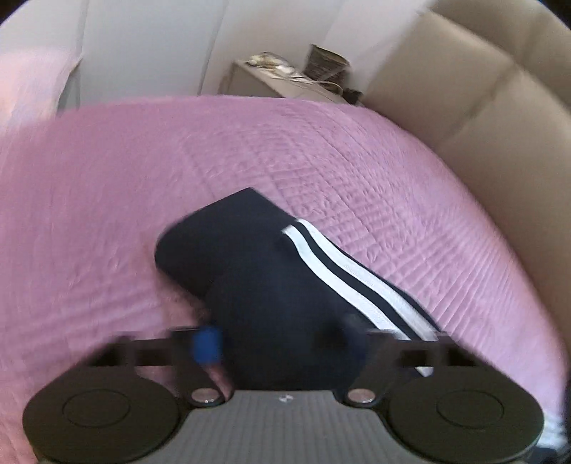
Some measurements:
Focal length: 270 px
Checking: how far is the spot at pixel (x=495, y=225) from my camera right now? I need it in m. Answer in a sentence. From where the picture was taken, the spot at pixel (x=495, y=225) is about 0.382 m away.
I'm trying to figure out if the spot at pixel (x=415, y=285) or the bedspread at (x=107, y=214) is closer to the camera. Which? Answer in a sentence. Depth-wise, of the spot at pixel (x=415, y=285) and the bedspread at (x=107, y=214), the nearer is the bedspread at (x=107, y=214).
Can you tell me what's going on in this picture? A dark garment with white stripes lies crumpled on a bed with a pinkish-purple cover, with a padded headboard and a small bedside table behind it and a blurry dark gripper in front.
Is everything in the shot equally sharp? No, the gripper up close is blurry.
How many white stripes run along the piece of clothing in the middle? There are two white stripes.
